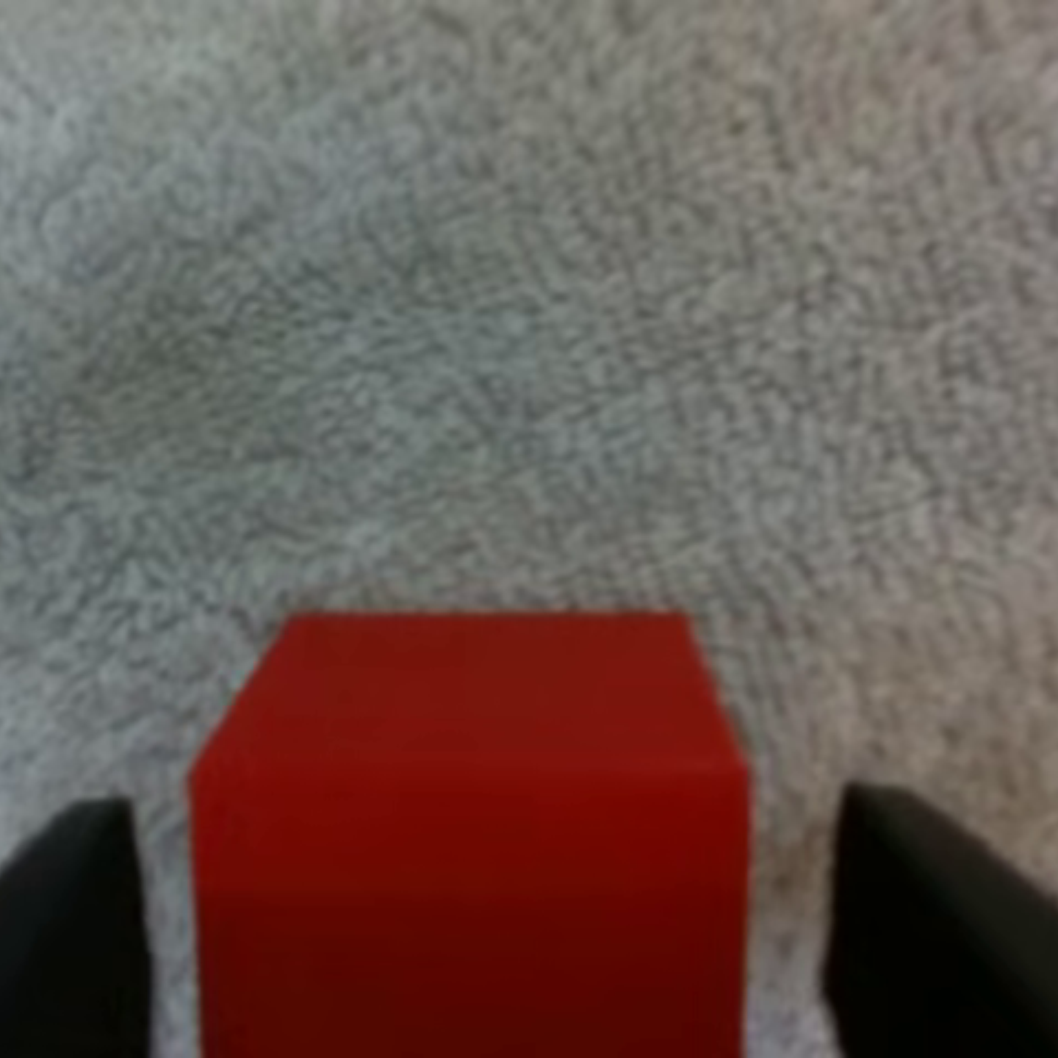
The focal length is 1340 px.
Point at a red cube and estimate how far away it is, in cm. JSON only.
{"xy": [470, 825], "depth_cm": 9.2}
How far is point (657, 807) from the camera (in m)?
0.091
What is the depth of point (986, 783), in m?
0.135
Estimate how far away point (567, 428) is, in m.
0.127
